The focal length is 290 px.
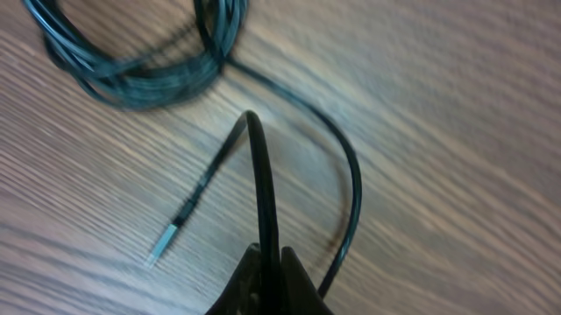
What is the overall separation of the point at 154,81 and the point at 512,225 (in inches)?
9.33

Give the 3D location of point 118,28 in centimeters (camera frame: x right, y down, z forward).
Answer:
(-9.5, -7.6, 16.8)

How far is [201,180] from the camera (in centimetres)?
17.1

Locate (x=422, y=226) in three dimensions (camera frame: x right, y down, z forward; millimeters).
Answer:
(89, 43, 175)

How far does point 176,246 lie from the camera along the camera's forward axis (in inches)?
6.72

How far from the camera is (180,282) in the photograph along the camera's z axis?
171mm

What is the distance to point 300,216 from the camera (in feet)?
0.566

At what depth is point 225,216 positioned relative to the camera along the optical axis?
17.1 centimetres

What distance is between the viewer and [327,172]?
173 millimetres

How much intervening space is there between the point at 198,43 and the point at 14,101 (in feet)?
0.374

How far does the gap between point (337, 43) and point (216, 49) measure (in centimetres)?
7.2

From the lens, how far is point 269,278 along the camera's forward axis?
75 millimetres

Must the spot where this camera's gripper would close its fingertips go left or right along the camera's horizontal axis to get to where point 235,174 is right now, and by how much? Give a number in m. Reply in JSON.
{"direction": "left", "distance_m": 0.025}

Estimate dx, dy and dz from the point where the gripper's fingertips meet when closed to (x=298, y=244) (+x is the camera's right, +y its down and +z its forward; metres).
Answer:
(0.013, 0.019, 0.078)

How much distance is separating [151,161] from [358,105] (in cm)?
12.9

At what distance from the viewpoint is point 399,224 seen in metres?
0.174

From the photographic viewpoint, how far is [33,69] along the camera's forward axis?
0.167m

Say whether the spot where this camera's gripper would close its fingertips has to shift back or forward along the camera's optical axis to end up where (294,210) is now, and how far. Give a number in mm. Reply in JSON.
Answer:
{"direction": "forward", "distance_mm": 78}

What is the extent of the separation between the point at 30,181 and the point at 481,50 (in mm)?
286

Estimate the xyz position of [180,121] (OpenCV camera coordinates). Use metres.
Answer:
(-0.059, -0.021, 0.170)

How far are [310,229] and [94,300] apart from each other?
0.137 metres

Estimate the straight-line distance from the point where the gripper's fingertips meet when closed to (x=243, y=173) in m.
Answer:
0.083
